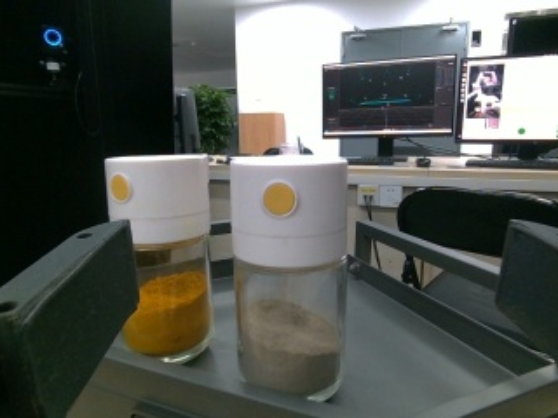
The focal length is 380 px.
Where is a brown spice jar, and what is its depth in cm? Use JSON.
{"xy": [288, 277], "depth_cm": 18.5}
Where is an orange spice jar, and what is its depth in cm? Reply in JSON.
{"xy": [166, 256], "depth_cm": 22.4}
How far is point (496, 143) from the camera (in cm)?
155.5
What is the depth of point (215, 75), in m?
4.51
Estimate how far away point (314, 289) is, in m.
0.19
